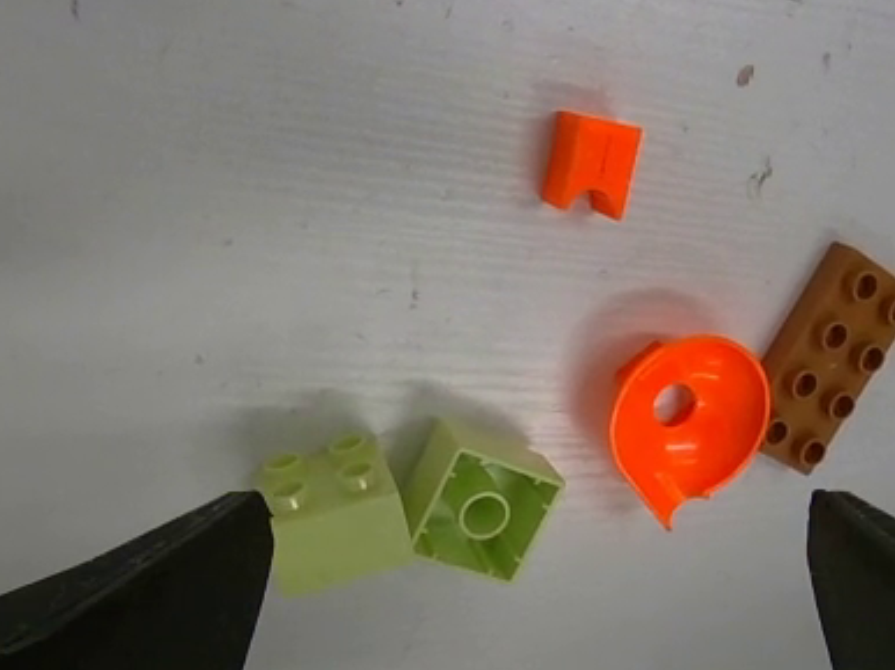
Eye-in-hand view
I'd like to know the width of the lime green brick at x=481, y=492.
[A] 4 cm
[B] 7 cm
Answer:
[A] 4 cm
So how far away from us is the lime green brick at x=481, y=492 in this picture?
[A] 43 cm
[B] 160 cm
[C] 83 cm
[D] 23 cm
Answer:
[D] 23 cm
